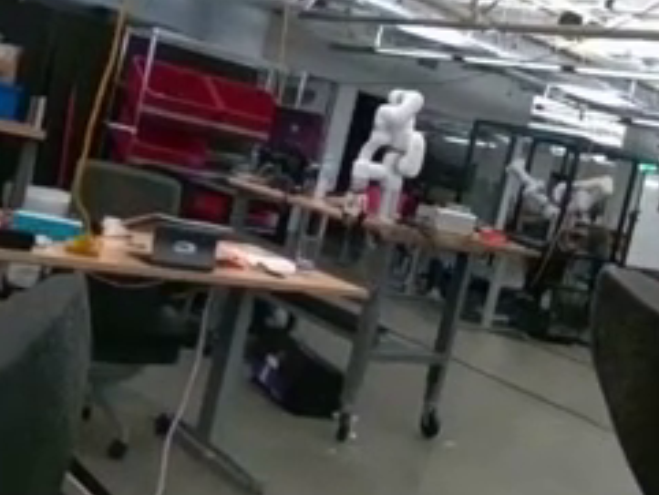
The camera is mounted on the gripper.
How far does the surface at (345, 444) lie from the point of view of this shot, in cm?
Answer:
Approximately 387 centimetres.
From where this photo was taken, how far away is the surface at (400, 493), in cm?
Answer:
Approximately 351 centimetres.
Find the distance between the surface at (214, 4) and the camera. (Unit: cm)
Answer:
Approximately 524 centimetres.
If I'm looking through this camera, how far away is the surface at (266, 86), in cm?
Answer:
Approximately 529 centimetres.
What's the 3D distance the surface at (638, 61) to the surface at (345, 444), in cm?
Answer:
Approximately 296 centimetres.
Relative to the camera, is the surface at (545, 351) farther off than the surface at (638, 61)? Reply YES or NO.
Answer:
YES.
Let me check the distance from the surface at (400, 493) to the surface at (545, 351). (Unit: cm)
Answer:
Approximately 310 centimetres.
